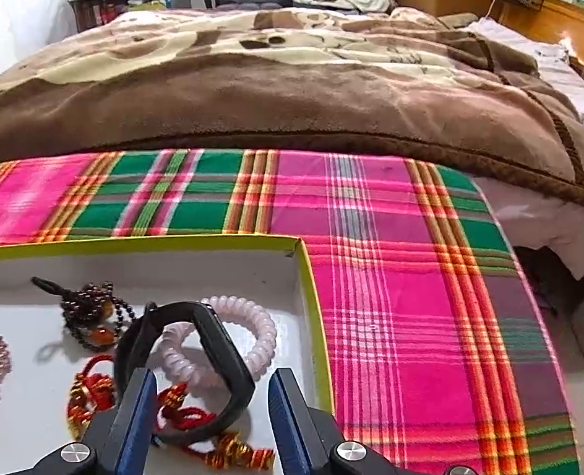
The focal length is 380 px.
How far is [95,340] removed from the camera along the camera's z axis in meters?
0.16

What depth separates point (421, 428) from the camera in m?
0.15

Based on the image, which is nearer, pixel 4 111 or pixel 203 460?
pixel 203 460

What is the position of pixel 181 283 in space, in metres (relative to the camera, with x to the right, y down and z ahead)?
(-0.059, 0.025, 0.196)

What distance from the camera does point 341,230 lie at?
0.821 feet

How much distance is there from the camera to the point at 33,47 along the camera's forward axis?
5.345 feet

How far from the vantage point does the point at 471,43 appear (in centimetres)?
101.5

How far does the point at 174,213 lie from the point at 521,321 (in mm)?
240

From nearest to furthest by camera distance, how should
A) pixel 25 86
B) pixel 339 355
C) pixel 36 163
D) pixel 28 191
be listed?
pixel 339 355 < pixel 28 191 < pixel 36 163 < pixel 25 86

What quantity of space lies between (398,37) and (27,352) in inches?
44.29

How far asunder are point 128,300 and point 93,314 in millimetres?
28

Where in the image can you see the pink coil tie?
(252, 322)

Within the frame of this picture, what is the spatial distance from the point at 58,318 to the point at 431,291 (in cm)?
21.4

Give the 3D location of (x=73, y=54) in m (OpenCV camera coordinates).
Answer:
(-0.529, -0.500, 0.792)

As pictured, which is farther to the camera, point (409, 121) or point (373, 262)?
point (409, 121)

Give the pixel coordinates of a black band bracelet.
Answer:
(213, 358)

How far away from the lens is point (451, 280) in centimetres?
22.2

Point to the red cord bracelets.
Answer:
(89,396)

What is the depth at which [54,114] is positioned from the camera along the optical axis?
57.3 centimetres

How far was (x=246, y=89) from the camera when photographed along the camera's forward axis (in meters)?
0.63
